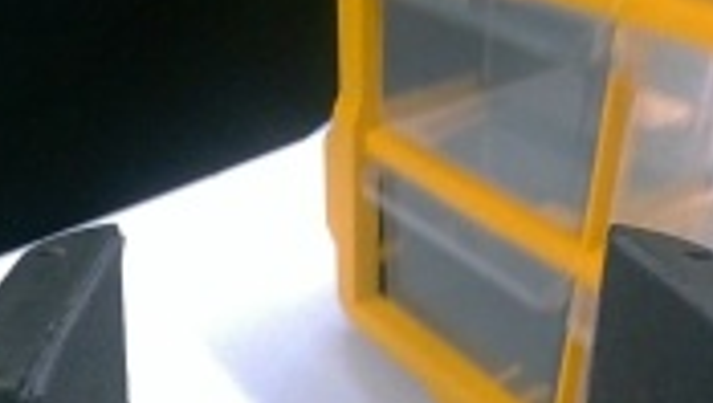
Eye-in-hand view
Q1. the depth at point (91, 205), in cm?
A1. 136.0 centimetres

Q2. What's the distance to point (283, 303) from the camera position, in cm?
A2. 48.1 centimetres

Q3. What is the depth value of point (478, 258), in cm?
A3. 35.6 centimetres

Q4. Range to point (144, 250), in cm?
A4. 52.2 centimetres

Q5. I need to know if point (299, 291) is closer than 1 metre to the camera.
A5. yes

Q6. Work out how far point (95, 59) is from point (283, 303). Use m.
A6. 0.893 metres

